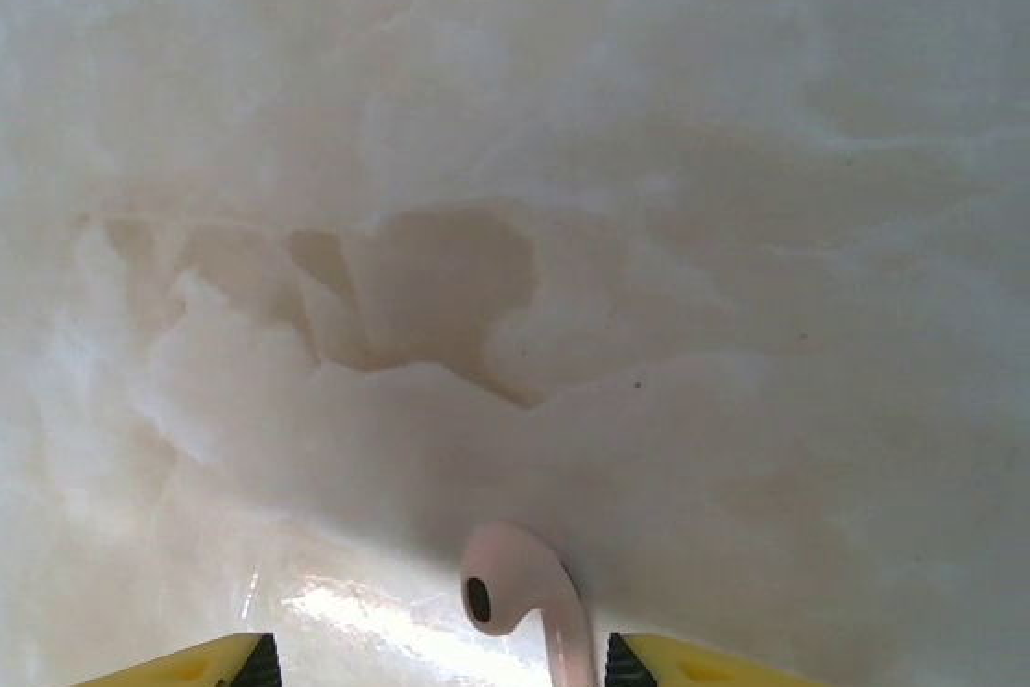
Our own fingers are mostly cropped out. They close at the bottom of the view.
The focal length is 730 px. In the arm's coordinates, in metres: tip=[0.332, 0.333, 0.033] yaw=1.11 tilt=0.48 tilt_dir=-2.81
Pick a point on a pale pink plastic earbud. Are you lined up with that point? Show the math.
Pale pink plastic earbud: at (510, 577)
Going straight down, the gripper lands at: (491, 605)
Error right in the picture ≈ 0.003 m
Error up in the picture ≈ 0.005 m
Picture right, in the arm's axes = (cos(yaw), sin(yaw)) = (cos(1.11), sin(1.11)) = (0.445, 0.896)
Picture up, in the arm's axes = (-sin(yaw), cos(yaw)) = (-0.896, 0.445)
Move = error right * picture right + error up * picture up = 0.003 * (0.445, 0.896) + 0.005 * (-0.896, 0.445) = (-0.003, 0.005) m
New position = tip + move = (0.332, 0.333) + (-0.003, 0.005) = (0.329, 0.338) m
Length of the move = sqrt((-0.003)^2 + 0.005^2) = 0.006 m
Lined up (within 0.02 m)? 0.006 < 0.02, so yes
